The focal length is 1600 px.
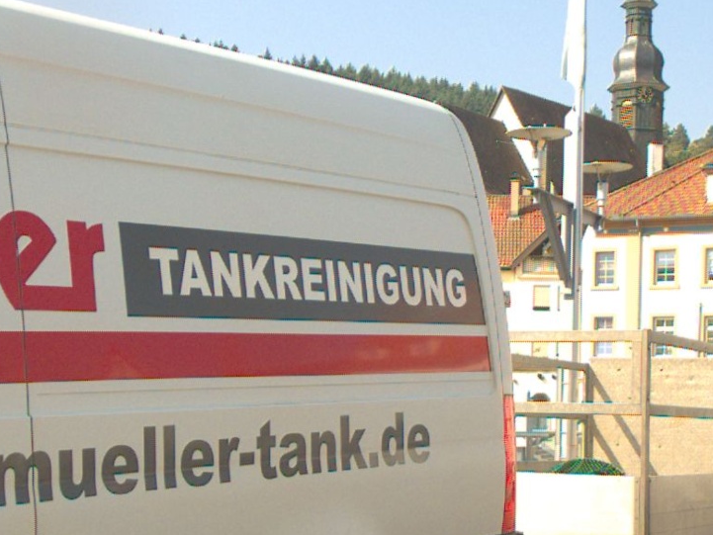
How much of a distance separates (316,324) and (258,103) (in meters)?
0.78

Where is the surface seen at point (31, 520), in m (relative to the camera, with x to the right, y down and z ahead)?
(-0.94, 0.70, 4.58)

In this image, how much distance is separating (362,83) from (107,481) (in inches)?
89.0

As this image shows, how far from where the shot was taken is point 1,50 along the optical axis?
4772 mm

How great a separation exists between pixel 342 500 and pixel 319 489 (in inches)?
3.9

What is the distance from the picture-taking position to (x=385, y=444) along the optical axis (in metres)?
5.92

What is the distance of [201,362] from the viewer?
523 centimetres

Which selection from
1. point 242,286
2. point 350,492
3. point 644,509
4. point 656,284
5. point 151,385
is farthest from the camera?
point 656,284

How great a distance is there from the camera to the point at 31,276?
4651 mm

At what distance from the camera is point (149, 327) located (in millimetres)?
5040

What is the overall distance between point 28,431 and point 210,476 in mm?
792

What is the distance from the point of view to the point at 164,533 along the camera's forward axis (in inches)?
197

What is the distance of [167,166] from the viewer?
5.24 m

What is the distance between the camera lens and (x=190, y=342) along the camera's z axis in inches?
204

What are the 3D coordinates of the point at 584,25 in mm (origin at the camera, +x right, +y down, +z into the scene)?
(2940, -2967, 20769)

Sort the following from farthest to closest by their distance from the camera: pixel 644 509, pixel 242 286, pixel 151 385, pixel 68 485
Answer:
pixel 644 509
pixel 242 286
pixel 151 385
pixel 68 485

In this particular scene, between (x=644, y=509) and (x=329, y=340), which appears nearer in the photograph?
(x=329, y=340)

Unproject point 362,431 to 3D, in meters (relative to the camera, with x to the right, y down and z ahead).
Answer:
(0.02, 0.58, 5.89)

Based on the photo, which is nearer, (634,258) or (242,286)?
(242,286)

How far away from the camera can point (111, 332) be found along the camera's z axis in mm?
4900

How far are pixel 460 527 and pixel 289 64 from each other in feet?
6.21

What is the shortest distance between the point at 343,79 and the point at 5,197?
1967 millimetres
